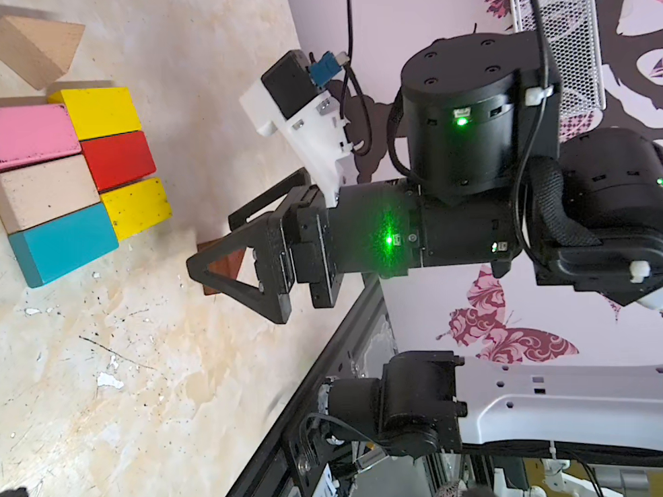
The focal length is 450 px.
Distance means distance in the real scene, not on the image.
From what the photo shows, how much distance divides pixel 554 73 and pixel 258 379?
31.7cm

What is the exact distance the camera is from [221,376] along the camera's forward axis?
37.3 cm

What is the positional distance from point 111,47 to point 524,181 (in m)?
0.291

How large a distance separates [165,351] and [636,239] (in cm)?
28.4

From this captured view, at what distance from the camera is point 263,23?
22.86 inches

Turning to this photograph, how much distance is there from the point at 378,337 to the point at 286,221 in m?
0.521

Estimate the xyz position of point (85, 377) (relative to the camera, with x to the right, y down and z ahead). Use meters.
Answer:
(-0.149, 0.073, 0.247)

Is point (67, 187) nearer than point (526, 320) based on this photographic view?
Yes

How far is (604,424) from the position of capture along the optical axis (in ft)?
1.321

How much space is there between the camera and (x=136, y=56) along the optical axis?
1.119ft

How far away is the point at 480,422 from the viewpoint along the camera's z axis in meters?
0.420

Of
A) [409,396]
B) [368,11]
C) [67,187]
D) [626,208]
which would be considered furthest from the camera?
[368,11]

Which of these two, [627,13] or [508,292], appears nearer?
[627,13]

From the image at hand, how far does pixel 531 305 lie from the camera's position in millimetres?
783

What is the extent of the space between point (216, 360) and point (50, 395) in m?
0.158

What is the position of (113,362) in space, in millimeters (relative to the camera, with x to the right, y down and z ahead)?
(-141, 70, 268)

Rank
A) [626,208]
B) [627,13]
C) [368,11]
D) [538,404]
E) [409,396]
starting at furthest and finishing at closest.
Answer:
1. [368,11]
2. [627,13]
3. [409,396]
4. [538,404]
5. [626,208]

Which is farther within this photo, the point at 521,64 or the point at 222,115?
the point at 222,115

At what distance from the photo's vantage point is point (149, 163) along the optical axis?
1.023 ft

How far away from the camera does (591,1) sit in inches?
24.89

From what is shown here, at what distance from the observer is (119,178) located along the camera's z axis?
28.3 cm

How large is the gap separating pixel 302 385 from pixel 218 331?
0.158 meters

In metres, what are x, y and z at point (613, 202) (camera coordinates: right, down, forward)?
(0.139, -0.021, 0.267)
